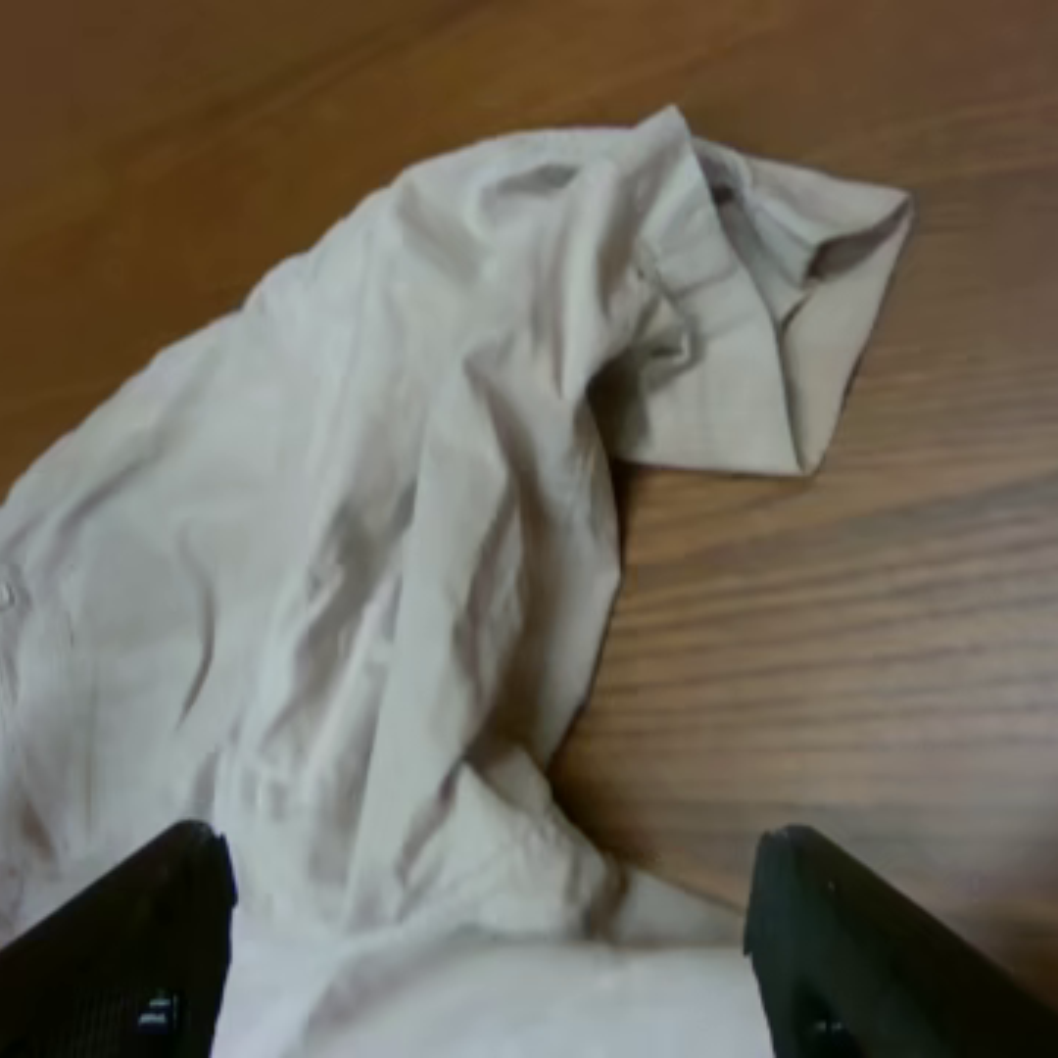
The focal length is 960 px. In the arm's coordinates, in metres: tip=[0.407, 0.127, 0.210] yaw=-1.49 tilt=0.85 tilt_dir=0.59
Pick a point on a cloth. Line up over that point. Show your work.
Cloth: at (656, 342)
Spot straight below the gripper: (855, 832)
Error right in the image: about -0.042 m
Error up in the image: about 0.153 m
Image right, in the arm's axes = (cos(yaw), sin(yaw)) = (cos(-1.49), sin(-1.49)) = (0.081, -0.997)
Image up, in the arm's axes = (-sin(yaw), cos(yaw)) = (0.997, 0.081)
Move = error right * image right + error up * image up = -0.042 * (0.081, -0.997) + 0.153 * (0.997, 0.081) = (0.149, 0.054) m
Target = tip + move = (0.407, 0.127) + (0.149, 0.054) = (0.556, 0.181) m
Length of the move = sqrt(0.149^2 + 0.054^2) = 0.158 m
Lined up already (within 0.02 m)? 0.158 >= 0.02, so no
